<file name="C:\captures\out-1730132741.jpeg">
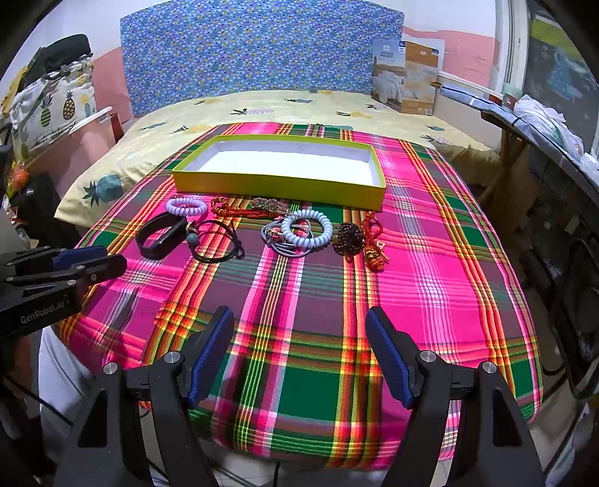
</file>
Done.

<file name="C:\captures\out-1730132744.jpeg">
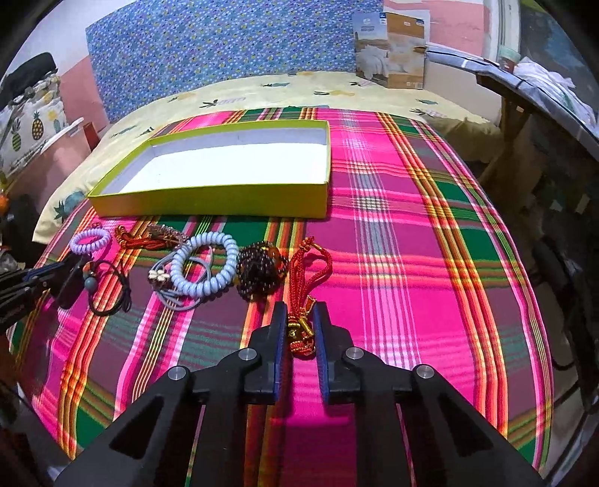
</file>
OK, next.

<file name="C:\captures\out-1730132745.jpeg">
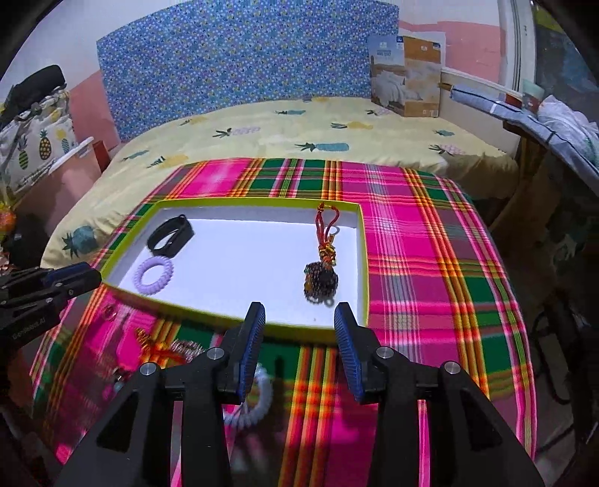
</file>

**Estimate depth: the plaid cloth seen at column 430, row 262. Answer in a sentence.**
Relative to the camera, the plaid cloth seen at column 430, row 262 sits at a depth of 22.5 centimetres.

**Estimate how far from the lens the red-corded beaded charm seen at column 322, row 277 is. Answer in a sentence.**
In camera coordinates, the red-corded beaded charm seen at column 322, row 277 has a depth of 19.4 centimetres.

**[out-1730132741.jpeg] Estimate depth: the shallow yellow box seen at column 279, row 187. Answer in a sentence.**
The shallow yellow box seen at column 279, row 187 is at a depth of 26.4 centimetres.

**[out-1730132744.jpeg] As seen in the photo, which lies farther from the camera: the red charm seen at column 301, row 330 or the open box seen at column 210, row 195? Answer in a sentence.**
From the camera's viewpoint, the farther of the red charm seen at column 301, row 330 and the open box seen at column 210, row 195 is the open box.

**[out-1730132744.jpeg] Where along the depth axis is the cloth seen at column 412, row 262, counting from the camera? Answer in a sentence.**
The estimated depth of the cloth seen at column 412, row 262 from the camera is 15.3 centimetres.

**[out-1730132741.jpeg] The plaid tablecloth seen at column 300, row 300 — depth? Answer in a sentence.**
The estimated depth of the plaid tablecloth seen at column 300, row 300 from the camera is 17.9 centimetres.

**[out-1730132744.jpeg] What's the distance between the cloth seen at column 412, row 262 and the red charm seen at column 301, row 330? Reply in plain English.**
Straight-line distance, the cloth seen at column 412, row 262 to the red charm seen at column 301, row 330: 9.5 centimetres.

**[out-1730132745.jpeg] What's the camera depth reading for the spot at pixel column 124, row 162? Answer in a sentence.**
The camera's distance to the spot at pixel column 124, row 162 comes out to 76.7 centimetres.

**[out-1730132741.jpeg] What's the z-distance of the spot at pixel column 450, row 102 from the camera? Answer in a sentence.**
The spot at pixel column 450, row 102 appears at a camera distance of 100.8 centimetres.

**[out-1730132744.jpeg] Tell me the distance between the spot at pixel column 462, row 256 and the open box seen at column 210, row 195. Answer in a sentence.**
The estimated distance from the open box seen at column 210, row 195 to the spot at pixel column 462, row 256 is 21.2 centimetres.

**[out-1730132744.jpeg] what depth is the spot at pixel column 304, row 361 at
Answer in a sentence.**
Relative to the camera, the spot at pixel column 304, row 361 sits at a depth of 11.2 centimetres.

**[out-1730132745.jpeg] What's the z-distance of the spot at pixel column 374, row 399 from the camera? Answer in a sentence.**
The spot at pixel column 374, row 399 is at a depth of 6.4 centimetres.

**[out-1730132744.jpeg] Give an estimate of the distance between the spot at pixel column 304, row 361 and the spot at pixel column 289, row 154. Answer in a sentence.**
The spot at pixel column 304, row 361 and the spot at pixel column 289, row 154 sit about 22.5 centimetres from each other.

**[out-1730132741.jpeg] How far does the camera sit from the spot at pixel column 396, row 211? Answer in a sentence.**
The spot at pixel column 396, row 211 lies at roughly 27.1 centimetres from the camera.

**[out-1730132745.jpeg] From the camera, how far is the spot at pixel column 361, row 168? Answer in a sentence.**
From the lens, the spot at pixel column 361, row 168 is about 37.9 centimetres away.

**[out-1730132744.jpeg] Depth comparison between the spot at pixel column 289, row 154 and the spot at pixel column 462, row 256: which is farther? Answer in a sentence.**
When the spot at pixel column 289, row 154 and the spot at pixel column 462, row 256 are compared by camera distance, the farther is the spot at pixel column 289, row 154.

